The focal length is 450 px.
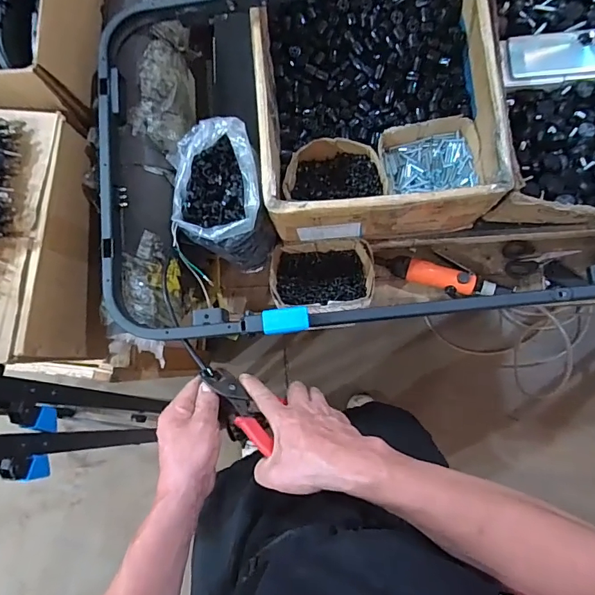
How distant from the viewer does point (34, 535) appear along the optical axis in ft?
4.939

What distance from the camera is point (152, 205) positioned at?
25.96 inches

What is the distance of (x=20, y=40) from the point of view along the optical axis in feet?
2.062

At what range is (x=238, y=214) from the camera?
2.162ft

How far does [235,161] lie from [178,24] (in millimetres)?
241

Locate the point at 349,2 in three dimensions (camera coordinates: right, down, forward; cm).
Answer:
(9.2, -52.0, 78.2)

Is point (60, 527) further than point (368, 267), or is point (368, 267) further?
point (60, 527)

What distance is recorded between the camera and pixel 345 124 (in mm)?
797

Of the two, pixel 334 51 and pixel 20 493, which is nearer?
pixel 334 51

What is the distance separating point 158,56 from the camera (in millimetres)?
664

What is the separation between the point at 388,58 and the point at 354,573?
77.4 cm

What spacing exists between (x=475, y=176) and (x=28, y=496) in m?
1.642

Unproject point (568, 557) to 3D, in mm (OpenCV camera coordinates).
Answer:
(208, 199, 345)

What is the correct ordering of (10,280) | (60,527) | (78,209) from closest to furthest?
1. (10,280)
2. (78,209)
3. (60,527)

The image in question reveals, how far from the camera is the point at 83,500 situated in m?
1.462

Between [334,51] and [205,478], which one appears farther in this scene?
[334,51]

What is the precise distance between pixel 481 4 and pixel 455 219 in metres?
0.309

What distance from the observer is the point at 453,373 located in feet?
4.738

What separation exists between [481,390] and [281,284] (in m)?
0.942

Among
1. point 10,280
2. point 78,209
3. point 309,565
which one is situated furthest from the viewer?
point 78,209

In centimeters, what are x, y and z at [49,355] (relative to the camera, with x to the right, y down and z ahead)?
(-35.0, 8.1, 63.2)

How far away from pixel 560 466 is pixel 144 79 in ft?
4.506

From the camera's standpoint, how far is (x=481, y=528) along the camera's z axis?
383 mm
